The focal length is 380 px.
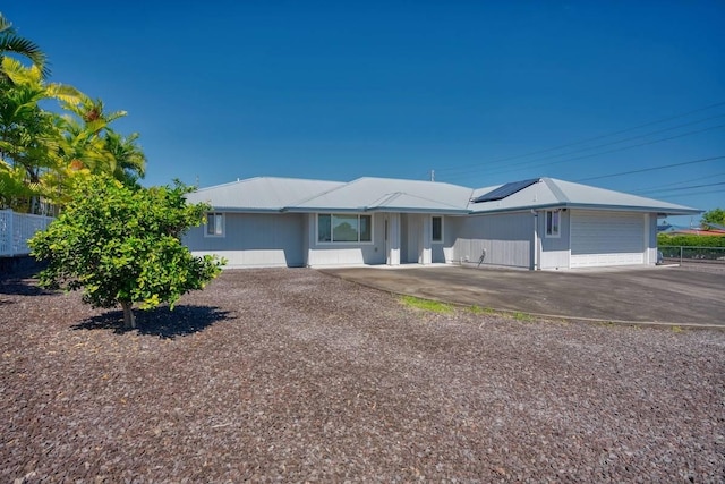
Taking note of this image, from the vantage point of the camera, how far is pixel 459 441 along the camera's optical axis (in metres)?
3.15

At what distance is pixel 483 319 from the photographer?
734cm

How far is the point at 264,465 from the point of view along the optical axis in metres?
2.78

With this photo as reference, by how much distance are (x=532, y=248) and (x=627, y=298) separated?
233 inches

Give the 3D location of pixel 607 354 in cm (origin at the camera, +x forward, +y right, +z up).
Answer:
(544, 354, -162)

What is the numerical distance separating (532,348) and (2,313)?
908 centimetres

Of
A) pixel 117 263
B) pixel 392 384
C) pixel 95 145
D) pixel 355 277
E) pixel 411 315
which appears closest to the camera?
pixel 392 384

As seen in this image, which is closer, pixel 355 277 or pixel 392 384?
pixel 392 384

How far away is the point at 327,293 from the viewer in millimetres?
9992

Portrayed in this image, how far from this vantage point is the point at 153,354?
491cm

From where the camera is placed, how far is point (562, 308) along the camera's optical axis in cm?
833

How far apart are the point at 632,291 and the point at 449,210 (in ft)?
25.6

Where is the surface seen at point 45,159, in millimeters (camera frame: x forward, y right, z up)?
(12406, -10423, 2722)

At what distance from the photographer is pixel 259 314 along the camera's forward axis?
24.2ft

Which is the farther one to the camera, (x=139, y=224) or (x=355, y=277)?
(x=355, y=277)

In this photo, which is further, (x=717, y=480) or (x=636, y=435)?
(x=636, y=435)

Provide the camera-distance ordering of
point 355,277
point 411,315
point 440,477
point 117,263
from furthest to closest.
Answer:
point 355,277 → point 411,315 → point 117,263 → point 440,477

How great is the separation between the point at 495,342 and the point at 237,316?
461cm

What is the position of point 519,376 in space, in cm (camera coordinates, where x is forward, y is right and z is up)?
(453, 188, -162)

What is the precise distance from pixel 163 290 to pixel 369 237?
12.5 m

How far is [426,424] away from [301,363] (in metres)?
1.91

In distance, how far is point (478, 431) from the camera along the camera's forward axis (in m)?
3.32

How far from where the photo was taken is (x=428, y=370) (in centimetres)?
469
